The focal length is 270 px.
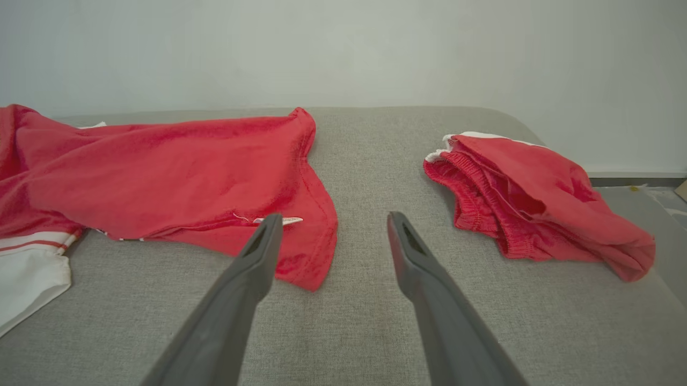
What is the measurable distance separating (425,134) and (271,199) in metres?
0.235

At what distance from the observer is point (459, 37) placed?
0.503 metres

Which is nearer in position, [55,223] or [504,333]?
[504,333]

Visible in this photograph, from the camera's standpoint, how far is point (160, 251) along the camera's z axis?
22.6cm

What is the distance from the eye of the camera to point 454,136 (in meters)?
0.276

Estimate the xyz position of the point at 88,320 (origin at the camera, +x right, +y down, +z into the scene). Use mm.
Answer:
(-191, 81, 189)

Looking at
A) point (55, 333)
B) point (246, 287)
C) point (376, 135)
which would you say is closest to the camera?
point (246, 287)

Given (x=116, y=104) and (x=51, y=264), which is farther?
(x=116, y=104)

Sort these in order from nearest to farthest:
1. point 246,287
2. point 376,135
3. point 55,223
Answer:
point 246,287, point 55,223, point 376,135

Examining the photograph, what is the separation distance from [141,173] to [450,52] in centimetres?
56.8

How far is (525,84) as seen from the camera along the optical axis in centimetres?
56.4

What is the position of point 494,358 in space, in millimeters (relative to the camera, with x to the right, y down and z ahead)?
(32, 31, 55)

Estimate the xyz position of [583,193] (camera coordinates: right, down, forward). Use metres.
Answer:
(0.238, -0.020, 0.254)

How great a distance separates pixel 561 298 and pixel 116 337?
338 millimetres

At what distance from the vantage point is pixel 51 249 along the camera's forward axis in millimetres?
210

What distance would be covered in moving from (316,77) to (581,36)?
0.534 meters

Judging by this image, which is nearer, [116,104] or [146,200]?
[146,200]

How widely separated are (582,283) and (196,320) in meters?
0.281

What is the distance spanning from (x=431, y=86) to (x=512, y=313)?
51.7cm

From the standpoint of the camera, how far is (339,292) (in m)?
0.203

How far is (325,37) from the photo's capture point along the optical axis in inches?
19.74

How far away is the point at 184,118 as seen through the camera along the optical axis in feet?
1.300

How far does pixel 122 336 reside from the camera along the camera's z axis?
0.600 ft
